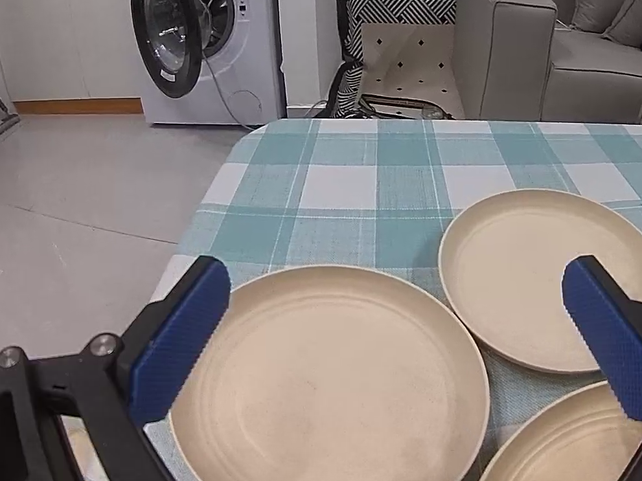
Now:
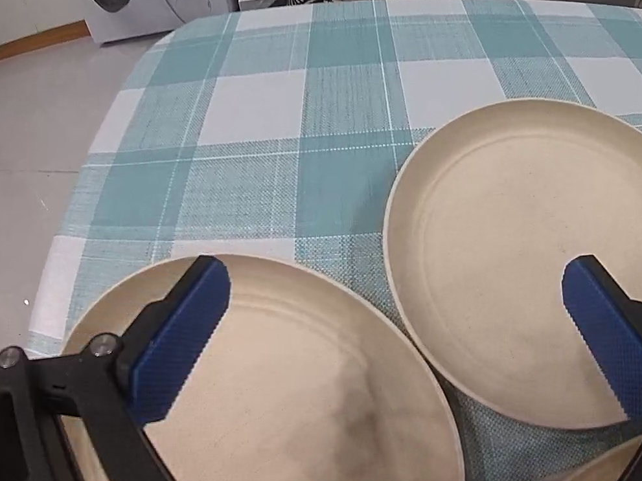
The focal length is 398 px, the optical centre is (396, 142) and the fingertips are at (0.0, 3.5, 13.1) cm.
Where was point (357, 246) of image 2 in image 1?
[417, 275]
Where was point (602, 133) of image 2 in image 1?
[586, 212]
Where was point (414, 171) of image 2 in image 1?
[455, 231]
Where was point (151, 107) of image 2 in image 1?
[255, 178]
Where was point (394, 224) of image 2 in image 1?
[444, 262]
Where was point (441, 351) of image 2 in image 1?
[476, 329]
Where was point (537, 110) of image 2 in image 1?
[540, 196]
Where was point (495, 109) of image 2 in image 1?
[510, 195]
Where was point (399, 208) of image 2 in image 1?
[447, 252]
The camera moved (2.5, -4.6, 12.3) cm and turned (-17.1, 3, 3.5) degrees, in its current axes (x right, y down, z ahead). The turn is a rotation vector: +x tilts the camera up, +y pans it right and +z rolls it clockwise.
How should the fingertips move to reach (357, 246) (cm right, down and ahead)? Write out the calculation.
Match in image 1: (417, 275)
Lens distortion: small
Without the rotation = (417, 275) rotated by (17.1, -3, -3.5) degrees = (400, 151)
Parallax in y = 151 − 246 = -95 px
Pixels from centre = 151 − 142 = 9 px
Depth = (focal length × move down − pixels from centre × move ahead) / parallax = (398 × (-4.6) − 9 × 12.3) / (-95) = (-1830.8 − 110.7) / (-95) = -1941.5 / (-95) = 20.4 cm
Right of the camera ≈ -2.1 cm
Down from the camera ≈ 5.5 cm
Offset = (right, down, depth) − fingertips = (-2.1, 5.5, 20.4) − (0.0, 3.5, 13.1) = (-2.1, 2.0, 7.3) cm
Would closing now pinch that exact spot? no
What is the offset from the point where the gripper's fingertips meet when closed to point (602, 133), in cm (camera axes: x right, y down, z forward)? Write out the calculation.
Match in image 1: (586, 212)
Lens distortion: too large to triangulate
Depth ≈ 24.2 cm
Right of the camera ≈ 13.8 cm
Down from the camera ≈ -0.6 cm
Offset = (right, down, depth) − fingertips = (13.8, -0.6, 24.2) − (0.0, 3.5, 13.1) = (13.8, -4.1, 11.1) cm
Would closing now pinch that exact spot? no
